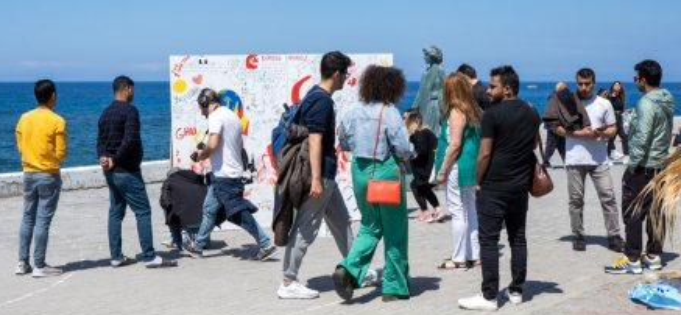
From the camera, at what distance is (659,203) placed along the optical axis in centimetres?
800

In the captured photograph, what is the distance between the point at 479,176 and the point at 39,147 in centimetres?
407

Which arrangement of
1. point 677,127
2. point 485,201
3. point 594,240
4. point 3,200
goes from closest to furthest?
point 485,201, point 594,240, point 3,200, point 677,127

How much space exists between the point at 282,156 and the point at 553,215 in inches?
242

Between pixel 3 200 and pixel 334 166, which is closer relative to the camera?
pixel 334 166

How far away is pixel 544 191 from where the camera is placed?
7.31 metres

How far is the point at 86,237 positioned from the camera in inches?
435

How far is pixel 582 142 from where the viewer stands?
9.56 metres

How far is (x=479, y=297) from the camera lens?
7221 mm

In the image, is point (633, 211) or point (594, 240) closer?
point (633, 211)

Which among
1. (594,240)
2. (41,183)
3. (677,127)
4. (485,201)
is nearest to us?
(485,201)

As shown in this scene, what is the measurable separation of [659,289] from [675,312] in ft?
0.89

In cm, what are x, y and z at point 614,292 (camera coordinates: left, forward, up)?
(-213, 761, -105)

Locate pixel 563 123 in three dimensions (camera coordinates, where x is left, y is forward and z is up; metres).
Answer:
(-2.21, 9.64, 0.34)

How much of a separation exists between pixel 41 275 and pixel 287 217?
2739mm

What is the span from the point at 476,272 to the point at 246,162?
2.78 metres

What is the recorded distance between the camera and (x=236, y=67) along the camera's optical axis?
36.2 ft

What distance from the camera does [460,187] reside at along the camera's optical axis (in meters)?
8.84

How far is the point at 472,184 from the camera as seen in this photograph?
8.74m

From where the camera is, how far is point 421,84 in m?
12.4

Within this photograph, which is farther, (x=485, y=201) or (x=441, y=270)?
(x=441, y=270)

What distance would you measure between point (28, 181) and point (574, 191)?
535cm

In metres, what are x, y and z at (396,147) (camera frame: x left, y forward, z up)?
(-0.42, 7.25, 0.08)
